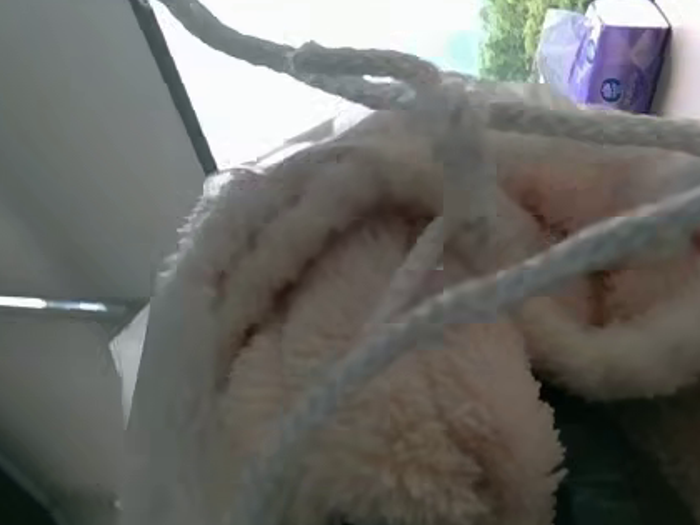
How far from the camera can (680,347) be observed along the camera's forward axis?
63 mm

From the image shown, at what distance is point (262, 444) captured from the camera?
6.1cm

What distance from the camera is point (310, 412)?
2.36 inches

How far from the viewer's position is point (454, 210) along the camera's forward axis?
0.232ft

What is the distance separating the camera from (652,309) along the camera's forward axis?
0.07 metres

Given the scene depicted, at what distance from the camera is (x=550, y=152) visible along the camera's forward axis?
0.260 feet

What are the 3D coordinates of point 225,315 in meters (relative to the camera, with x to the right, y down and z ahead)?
(-0.014, 0.006, 0.074)

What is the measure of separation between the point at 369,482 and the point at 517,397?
0.053 ft

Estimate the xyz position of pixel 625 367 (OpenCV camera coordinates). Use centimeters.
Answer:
(2.8, 1.1, 6.4)

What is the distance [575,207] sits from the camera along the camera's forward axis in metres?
0.08

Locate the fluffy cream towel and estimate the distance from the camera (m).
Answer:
(407, 430), 0.059 m

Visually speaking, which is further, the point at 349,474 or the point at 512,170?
the point at 512,170

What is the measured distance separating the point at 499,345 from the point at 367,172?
0.081 feet

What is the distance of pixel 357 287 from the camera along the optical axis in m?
0.07

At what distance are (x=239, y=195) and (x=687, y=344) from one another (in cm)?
5.0
